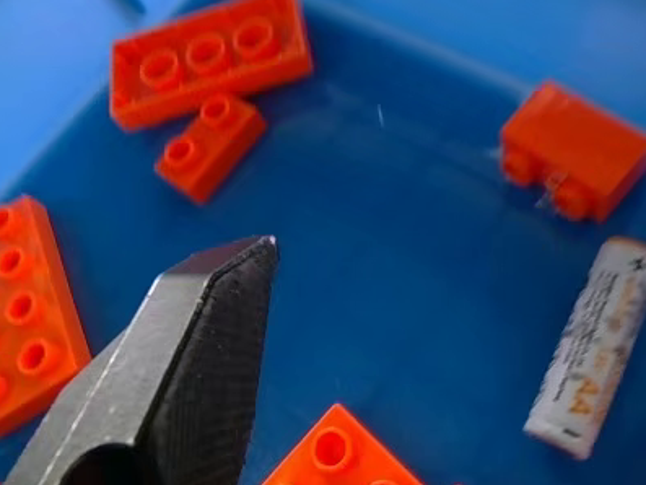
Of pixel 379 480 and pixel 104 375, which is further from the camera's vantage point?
pixel 379 480

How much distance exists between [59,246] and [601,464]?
0.506ft

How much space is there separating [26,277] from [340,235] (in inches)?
3.42

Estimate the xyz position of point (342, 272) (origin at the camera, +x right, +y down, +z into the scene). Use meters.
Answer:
(0.005, 0.007, 0.159)

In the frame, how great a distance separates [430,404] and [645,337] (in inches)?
1.94

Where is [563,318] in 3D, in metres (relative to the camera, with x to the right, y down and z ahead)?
(0.055, 0.017, 0.142)

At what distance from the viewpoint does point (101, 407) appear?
64 millimetres

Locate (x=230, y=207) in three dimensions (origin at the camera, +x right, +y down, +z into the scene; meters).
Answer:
(-0.025, -0.010, 0.179)

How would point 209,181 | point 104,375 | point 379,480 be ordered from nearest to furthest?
point 104,375 → point 379,480 → point 209,181

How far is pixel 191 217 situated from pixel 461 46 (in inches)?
3.46

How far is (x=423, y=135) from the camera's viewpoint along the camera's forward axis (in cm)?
16.9

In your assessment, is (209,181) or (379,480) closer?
(379,480)

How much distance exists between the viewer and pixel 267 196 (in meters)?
0.176

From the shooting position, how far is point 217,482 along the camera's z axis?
0.243 feet

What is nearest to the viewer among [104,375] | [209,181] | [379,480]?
[104,375]

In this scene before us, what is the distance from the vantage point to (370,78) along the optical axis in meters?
0.182

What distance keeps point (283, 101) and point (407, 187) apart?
5.1cm

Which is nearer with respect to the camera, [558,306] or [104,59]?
[558,306]

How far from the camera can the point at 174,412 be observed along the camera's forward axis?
0.065 m

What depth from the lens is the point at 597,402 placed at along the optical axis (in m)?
0.127

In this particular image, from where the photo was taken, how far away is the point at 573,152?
0.470 ft

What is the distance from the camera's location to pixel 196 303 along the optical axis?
7.5 cm

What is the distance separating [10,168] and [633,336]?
0.605 feet
